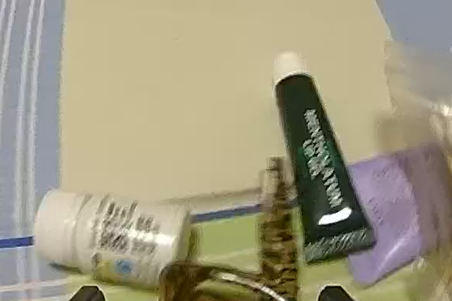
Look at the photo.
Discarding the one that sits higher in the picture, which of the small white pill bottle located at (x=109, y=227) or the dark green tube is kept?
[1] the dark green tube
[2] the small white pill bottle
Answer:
[2]
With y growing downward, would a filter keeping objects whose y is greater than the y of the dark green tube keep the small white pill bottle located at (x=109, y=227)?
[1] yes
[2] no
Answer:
[1]
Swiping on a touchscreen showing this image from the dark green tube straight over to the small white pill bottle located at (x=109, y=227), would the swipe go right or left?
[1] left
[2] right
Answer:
[1]
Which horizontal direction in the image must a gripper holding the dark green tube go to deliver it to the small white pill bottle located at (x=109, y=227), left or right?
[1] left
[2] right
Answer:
[1]
